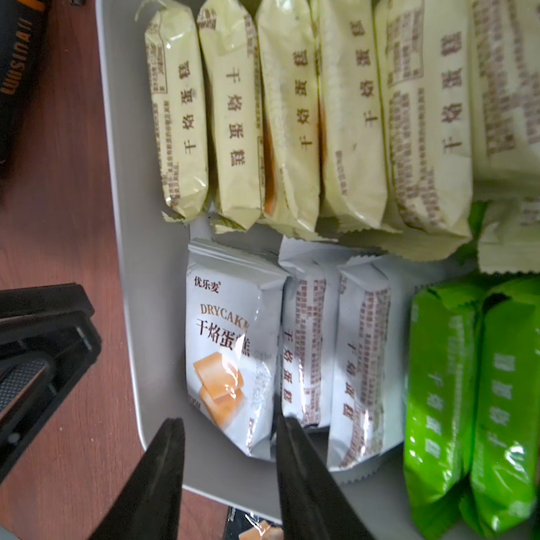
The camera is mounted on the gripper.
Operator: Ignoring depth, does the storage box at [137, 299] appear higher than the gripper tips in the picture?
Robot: Yes.
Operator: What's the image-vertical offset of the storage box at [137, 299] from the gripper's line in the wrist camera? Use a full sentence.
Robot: Viewed through the wrist-mounted camera, the storage box is displaced vertically from the gripper's boresight by 0.022 m up.
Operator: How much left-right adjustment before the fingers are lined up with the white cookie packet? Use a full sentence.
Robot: The arm's lateral step to align the jaws with the white cookie packet is 0.002 m to the left.
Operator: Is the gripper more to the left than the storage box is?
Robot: no
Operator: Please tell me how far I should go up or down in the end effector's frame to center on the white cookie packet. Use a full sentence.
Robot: Looking through the wrist camera, the vertical separation between the gripper's forward line and the white cookie packet is 0.006 m up.
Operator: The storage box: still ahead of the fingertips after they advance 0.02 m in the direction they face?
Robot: yes
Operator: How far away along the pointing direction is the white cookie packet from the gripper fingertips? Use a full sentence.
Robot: The forward offset of the white cookie packet from the gripper's fingertips along the gripper's pointing direction is 0.034 m.
